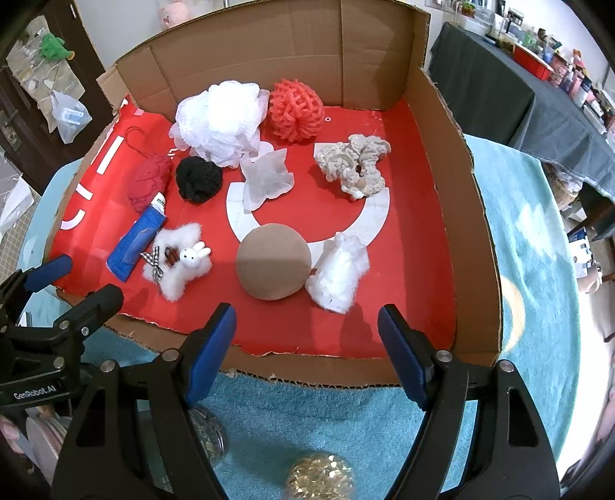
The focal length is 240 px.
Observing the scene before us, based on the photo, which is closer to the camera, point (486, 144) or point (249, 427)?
point (249, 427)

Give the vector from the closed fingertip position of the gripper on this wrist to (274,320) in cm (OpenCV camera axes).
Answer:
(-2.2, 1.3, 2.2)

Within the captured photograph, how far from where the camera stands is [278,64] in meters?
0.196

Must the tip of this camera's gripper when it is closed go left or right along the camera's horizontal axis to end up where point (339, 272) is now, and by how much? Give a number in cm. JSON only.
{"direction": "right", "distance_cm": 1.9}

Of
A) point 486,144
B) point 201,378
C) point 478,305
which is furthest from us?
point 486,144

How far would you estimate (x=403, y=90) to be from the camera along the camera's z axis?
202mm

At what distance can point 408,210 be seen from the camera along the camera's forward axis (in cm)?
17.4

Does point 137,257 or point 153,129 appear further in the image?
point 153,129

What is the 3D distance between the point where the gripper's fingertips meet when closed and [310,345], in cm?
3.0

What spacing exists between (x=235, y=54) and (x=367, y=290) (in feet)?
0.857

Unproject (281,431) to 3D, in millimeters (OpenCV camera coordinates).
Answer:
(-16, 124, 122)

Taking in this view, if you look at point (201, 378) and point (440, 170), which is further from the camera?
point (440, 170)

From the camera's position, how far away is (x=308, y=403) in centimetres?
12.9

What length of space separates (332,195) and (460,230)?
105 mm

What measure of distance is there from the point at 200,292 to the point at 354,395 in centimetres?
13.1

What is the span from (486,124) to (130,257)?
0.844 m

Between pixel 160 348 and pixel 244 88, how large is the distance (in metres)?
0.218

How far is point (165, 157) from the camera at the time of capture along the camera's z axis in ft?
0.689

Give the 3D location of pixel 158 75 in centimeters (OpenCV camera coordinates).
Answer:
(-18.1, -20.9, 19.2)

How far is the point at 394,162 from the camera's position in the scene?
19.9 cm

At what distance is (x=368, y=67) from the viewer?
18.6 centimetres

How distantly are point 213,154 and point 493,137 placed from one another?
2.306ft

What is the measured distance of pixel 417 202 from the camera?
6.64 inches

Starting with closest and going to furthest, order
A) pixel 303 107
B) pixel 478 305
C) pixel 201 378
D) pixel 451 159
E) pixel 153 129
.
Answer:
pixel 201 378, pixel 478 305, pixel 451 159, pixel 303 107, pixel 153 129

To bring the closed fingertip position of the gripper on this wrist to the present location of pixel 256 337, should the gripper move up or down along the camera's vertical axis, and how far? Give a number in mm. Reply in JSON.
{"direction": "down", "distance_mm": 24}

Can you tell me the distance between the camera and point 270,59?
0.623ft

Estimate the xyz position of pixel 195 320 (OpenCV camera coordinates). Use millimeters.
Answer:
(-80, 54, 154)
